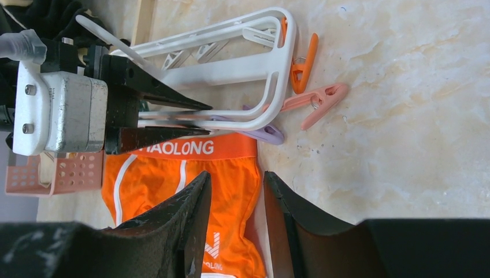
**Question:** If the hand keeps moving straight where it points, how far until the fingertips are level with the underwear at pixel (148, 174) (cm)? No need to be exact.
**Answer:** 12

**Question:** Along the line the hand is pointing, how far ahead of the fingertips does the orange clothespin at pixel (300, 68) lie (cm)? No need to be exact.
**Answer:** 13

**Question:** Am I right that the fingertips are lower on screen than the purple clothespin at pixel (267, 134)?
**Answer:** yes

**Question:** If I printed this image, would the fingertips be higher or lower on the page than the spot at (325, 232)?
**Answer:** higher

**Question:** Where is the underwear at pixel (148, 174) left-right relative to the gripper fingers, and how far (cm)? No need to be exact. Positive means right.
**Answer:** -14

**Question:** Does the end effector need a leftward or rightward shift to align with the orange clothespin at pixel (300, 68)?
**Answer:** right

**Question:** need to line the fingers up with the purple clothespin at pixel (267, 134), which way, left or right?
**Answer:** right

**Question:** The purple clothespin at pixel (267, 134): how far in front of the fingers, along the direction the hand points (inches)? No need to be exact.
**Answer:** 3

